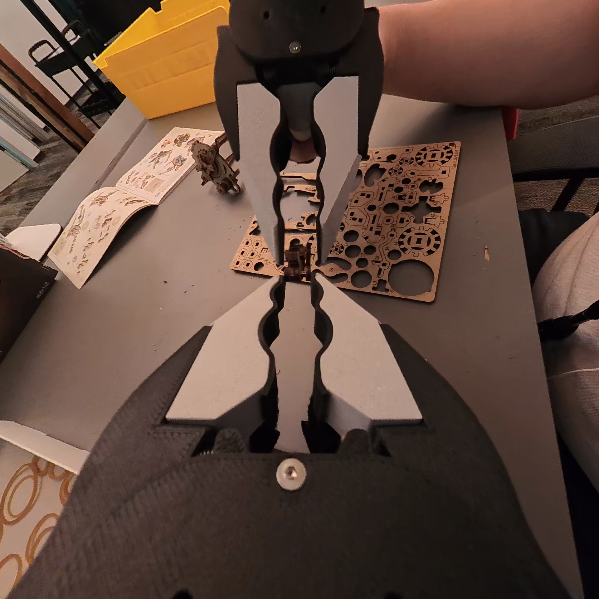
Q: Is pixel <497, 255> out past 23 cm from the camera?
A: no
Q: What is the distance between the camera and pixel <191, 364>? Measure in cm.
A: 8.0 cm, roughly.
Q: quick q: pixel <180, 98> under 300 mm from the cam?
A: no
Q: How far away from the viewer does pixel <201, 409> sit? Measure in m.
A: 0.067 m from the camera.
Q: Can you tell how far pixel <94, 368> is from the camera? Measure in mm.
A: Estimated at 250 mm.
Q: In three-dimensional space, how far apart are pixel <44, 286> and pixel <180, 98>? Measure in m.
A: Looks like 0.389 m.
